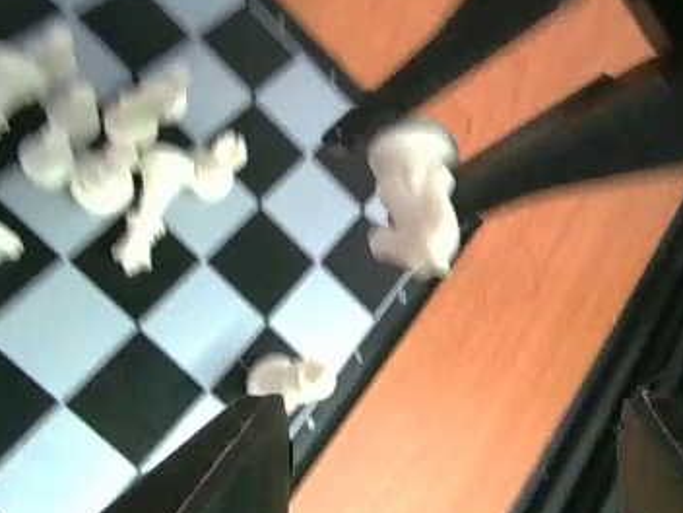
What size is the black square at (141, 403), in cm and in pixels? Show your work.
Actual size ≈ 2.8 cm
Endpoints: (103, 368), (169, 428)
Size in pixels = √((169 − 103)² + (428 − 368)²) = 89 px
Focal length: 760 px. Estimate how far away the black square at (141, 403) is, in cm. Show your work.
Distance = focal length × actual size ÷ size in pixels = 760 × 2.8 ÷ 89 = 23.9 cm
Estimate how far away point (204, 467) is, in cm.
7.3
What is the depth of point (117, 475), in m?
0.229
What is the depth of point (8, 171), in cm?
24.1
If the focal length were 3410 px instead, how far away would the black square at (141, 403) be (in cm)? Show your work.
Distance = focal length × actual size ÷ size in pixels = 3410 × 2.8 ÷ 89 = 107.3 cm
